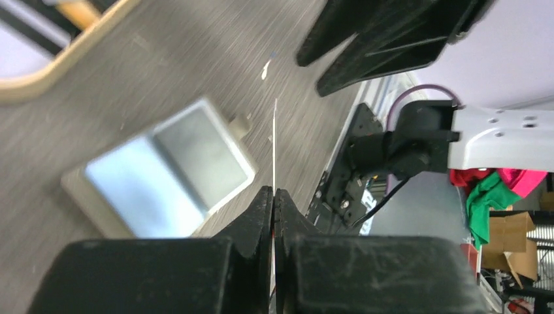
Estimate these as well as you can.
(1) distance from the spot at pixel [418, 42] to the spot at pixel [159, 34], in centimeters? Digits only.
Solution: 23.6
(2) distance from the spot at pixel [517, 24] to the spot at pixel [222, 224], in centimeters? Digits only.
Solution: 58.9
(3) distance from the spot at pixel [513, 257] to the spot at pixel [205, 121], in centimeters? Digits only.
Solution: 287.1
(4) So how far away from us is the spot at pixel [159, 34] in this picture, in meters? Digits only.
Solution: 0.278
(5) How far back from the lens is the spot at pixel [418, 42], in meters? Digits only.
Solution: 0.168
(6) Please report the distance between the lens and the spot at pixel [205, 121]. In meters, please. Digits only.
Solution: 0.271
